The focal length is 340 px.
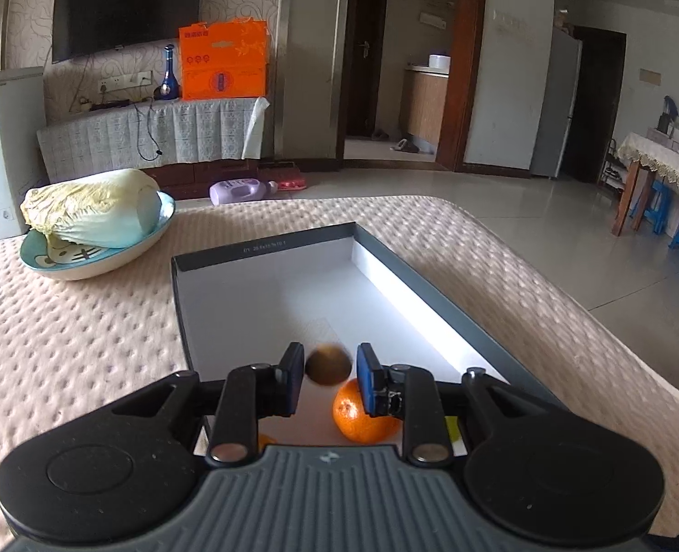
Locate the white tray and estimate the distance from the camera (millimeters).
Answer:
(262, 250), 287 millimeters

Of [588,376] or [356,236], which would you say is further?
[356,236]

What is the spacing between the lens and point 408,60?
2.932 meters

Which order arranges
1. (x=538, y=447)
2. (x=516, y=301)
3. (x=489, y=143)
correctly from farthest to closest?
(x=489, y=143) > (x=516, y=301) > (x=538, y=447)

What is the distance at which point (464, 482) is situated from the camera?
52mm

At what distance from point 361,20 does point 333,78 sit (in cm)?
153.3

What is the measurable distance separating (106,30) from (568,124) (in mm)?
3754

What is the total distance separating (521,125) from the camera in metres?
2.370

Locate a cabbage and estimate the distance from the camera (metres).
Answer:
(90, 209), 0.274 metres

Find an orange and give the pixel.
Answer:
(364, 415)

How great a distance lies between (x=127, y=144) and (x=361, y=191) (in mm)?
1298

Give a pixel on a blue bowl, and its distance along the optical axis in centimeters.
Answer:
(103, 263), 26.2 centimeters

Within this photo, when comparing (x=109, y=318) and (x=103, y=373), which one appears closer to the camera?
(x=103, y=373)

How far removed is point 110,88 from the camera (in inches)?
55.84

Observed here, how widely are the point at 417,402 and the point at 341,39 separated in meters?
2.123

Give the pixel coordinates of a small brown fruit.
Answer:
(328, 367)

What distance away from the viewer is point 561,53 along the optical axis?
203.6 cm

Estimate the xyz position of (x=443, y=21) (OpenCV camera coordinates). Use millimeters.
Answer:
(1120, -2662, 2724)

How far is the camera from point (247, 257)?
28.1cm

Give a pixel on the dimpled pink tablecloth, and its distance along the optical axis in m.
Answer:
(57, 349), 0.200 m

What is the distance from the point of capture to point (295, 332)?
249mm

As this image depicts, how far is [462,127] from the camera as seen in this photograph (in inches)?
88.59

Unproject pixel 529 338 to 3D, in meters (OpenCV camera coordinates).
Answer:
(0.166, 0.055, 0.261)
